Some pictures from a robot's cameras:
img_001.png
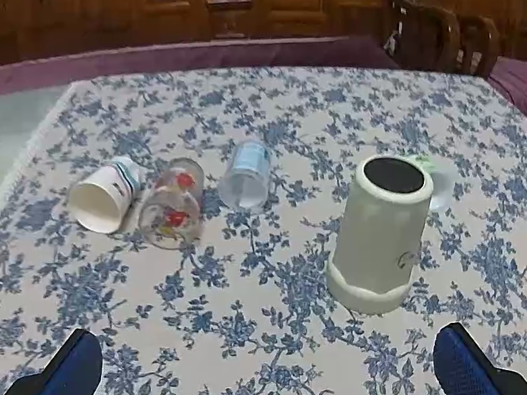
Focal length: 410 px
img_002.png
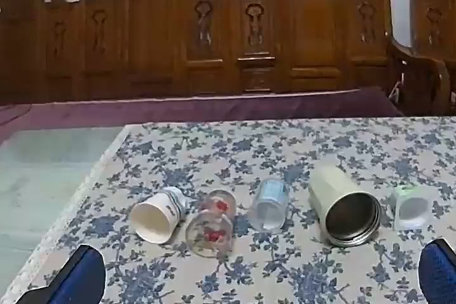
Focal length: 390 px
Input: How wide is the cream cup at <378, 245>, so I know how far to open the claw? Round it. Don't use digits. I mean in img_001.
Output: three inches
